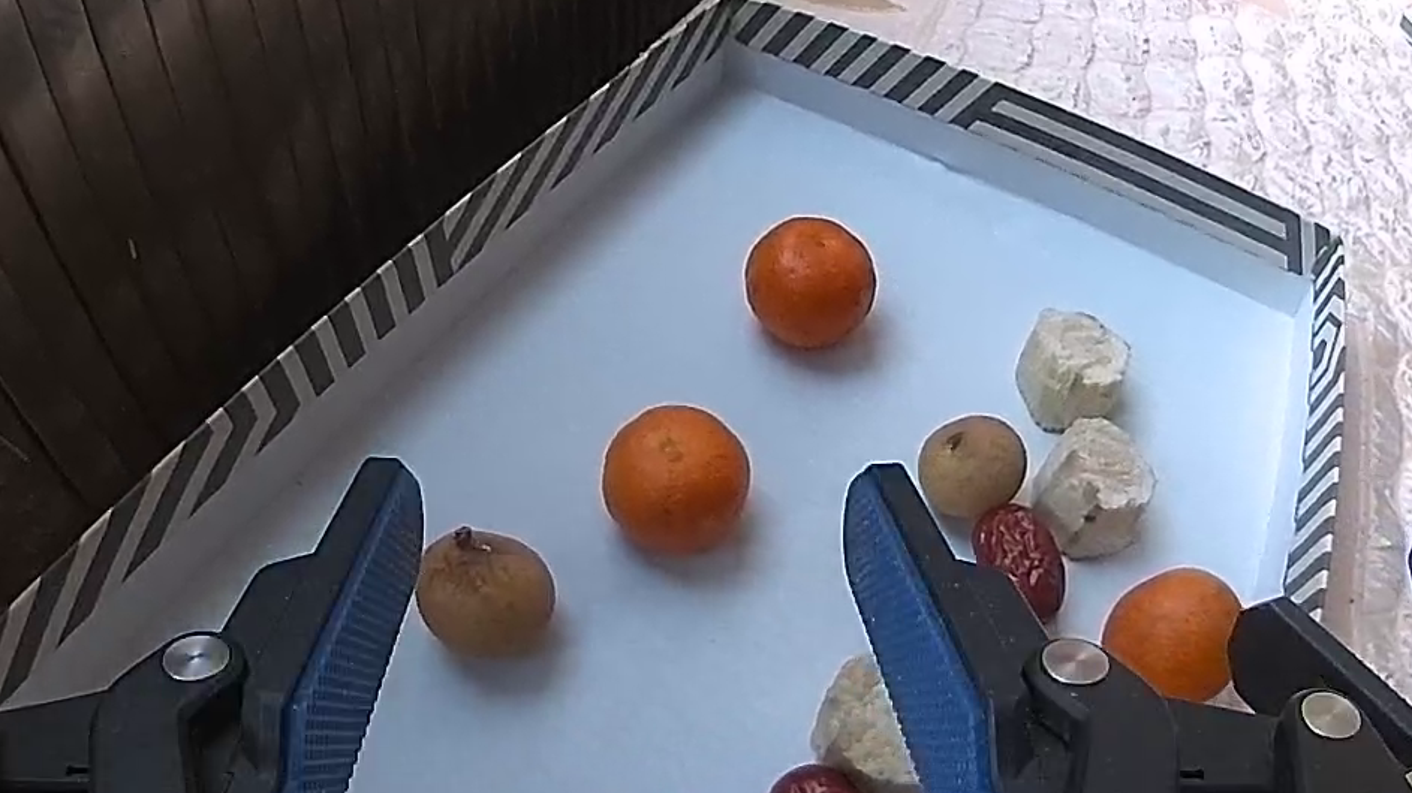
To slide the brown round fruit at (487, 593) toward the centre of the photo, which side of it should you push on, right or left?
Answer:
left
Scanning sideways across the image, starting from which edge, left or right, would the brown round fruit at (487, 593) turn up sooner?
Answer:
left
